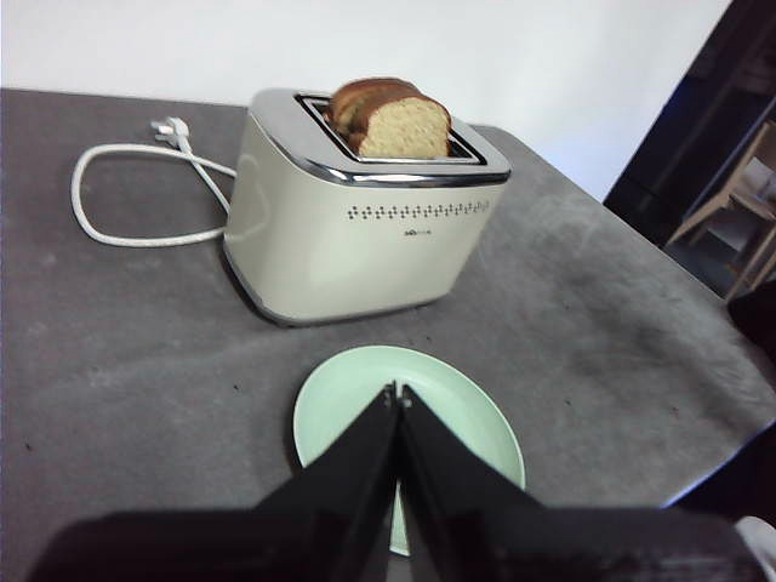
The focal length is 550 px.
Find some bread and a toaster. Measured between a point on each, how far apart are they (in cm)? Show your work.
Bread: pixel (397, 124), depth ~ 47.6 cm
Toaster: pixel (337, 235), depth ~ 45.8 cm
Gap in the image plane ~ 11.0 cm
Depth gap = 47.6 - 45.8 = 1.8 cm
Straight-line distance = sqrt(gap in the image plane**2 + depth gap**2) = sqrt(11.0**2 + 1.8**2) = 11.1 cm
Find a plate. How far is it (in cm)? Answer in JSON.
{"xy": [343, 384], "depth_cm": 49.3}
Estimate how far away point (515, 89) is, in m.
1.210
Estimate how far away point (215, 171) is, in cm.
69.9
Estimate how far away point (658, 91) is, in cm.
151.7
